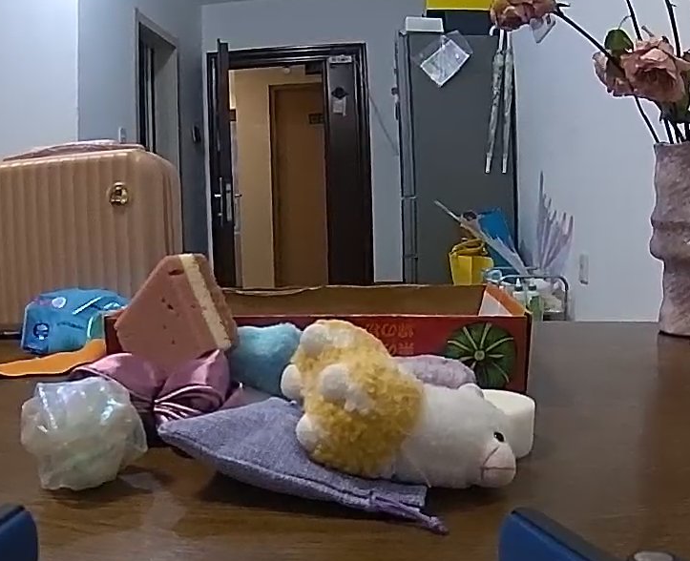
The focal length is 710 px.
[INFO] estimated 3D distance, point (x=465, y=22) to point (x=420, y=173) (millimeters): 798
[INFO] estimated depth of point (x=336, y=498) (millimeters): 328
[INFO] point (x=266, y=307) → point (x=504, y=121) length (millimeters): 2769
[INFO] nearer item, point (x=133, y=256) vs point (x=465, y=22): point (x=133, y=256)
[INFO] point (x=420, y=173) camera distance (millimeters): 3339
